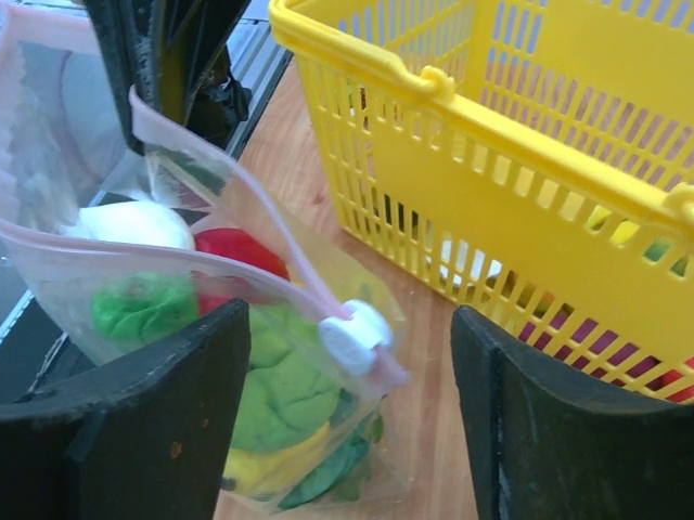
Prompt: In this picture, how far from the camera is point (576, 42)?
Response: 467 millimeters.

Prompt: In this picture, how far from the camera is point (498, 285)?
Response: 367 millimeters.

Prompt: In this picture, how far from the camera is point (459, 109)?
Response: 256 millimeters.

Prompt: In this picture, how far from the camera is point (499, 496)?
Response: 94 millimeters.

